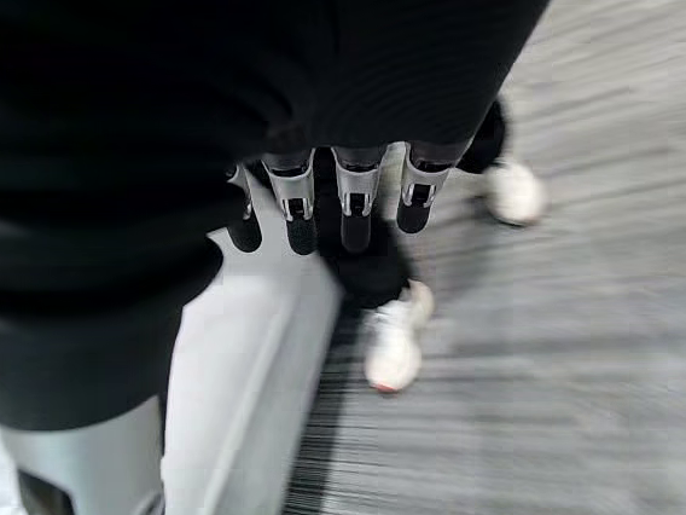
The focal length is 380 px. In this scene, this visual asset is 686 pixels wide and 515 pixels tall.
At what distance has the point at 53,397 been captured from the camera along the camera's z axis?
51 mm

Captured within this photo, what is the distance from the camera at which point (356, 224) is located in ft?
0.607

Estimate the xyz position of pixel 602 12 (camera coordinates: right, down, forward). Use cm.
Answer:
(65.7, -62.0, 99.7)

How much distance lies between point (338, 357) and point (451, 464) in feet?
0.891

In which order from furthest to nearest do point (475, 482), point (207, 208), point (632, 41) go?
point (632, 41), point (475, 482), point (207, 208)

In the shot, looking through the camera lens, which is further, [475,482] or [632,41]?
[632,41]

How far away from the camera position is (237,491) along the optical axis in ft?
1.195

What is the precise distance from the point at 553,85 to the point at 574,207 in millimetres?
386

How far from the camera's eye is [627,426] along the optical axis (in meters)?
0.482

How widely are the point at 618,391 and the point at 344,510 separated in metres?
0.423

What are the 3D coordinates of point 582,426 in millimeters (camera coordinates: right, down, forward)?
(318, 224, 500)

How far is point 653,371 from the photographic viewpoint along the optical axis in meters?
0.504

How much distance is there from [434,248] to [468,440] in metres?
0.373

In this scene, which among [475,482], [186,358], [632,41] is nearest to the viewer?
[186,358]

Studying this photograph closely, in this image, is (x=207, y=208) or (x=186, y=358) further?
(x=186, y=358)

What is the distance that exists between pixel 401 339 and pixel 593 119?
637 millimetres

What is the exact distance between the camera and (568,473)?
0.478 metres

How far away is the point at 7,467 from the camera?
12.89 inches

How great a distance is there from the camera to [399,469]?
562 millimetres

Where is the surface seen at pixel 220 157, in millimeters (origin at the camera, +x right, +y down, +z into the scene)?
(-17, -13, 52)

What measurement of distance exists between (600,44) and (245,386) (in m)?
1.107

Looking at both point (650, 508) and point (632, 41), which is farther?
point (632, 41)

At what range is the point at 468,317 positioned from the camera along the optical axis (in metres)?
0.660
